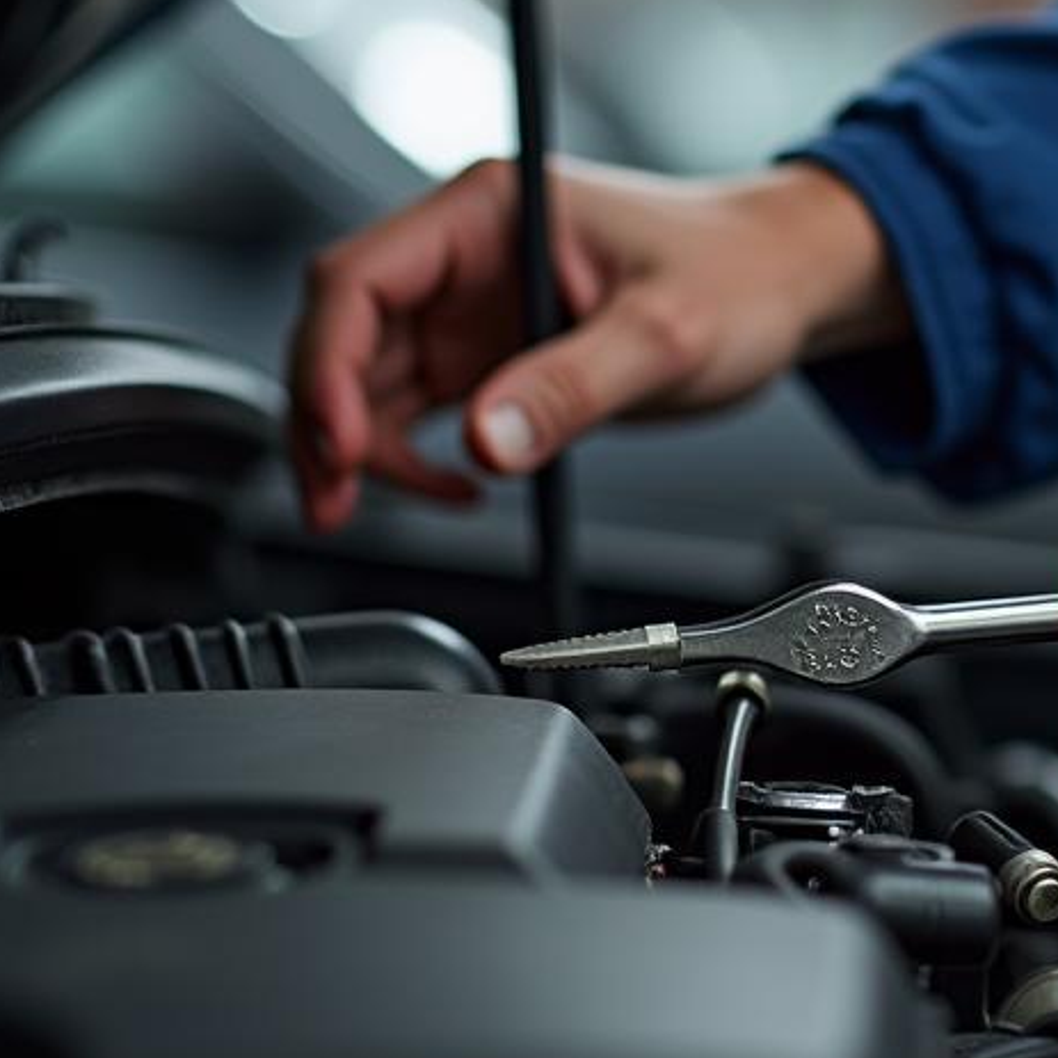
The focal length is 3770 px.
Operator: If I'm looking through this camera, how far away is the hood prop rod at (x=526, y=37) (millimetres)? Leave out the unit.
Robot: 1175
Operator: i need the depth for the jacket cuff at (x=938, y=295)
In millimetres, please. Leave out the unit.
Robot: 1230
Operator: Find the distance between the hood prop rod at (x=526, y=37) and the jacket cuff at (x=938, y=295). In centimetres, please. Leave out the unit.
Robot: 15.9
